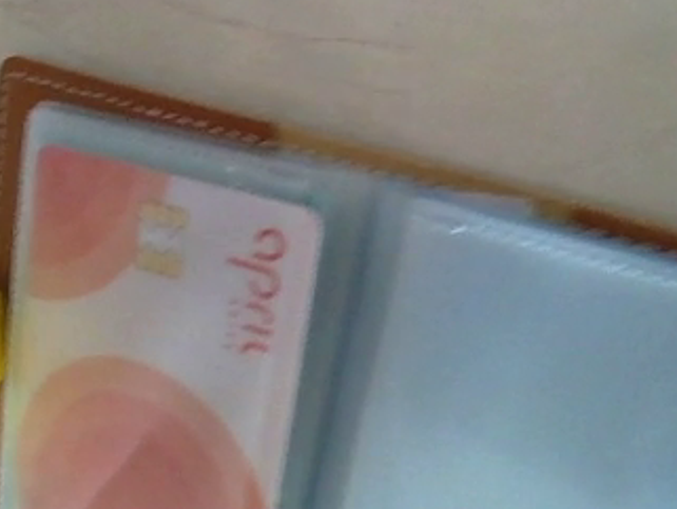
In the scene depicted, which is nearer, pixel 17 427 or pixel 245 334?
pixel 245 334

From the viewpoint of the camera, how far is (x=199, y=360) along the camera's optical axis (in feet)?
0.416

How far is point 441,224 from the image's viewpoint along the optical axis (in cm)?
12.3

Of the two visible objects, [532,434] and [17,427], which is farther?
[17,427]

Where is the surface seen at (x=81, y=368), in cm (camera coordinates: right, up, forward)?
(-4.4, -1.9, 13.7)

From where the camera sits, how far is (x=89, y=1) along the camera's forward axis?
5.44 inches

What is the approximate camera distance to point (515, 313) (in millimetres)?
121

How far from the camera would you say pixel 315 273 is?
11.9 cm

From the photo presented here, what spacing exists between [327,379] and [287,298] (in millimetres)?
18

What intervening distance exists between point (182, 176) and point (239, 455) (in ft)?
0.143

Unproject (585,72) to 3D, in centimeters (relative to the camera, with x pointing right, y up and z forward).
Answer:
(3.2, 2.4, 11.2)

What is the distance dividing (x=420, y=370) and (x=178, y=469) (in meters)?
0.042

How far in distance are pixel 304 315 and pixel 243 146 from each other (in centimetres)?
3.1

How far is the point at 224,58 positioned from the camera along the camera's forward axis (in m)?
0.131

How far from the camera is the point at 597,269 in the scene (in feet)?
0.380

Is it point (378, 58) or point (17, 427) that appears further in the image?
point (17, 427)

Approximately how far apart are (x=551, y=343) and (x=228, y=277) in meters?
0.047

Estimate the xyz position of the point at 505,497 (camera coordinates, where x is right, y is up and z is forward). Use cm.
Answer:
(2.4, -3.6, 12.5)

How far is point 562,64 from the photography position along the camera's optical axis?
0.371ft

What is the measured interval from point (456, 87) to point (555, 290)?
3.1 cm

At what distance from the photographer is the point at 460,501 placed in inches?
5.02
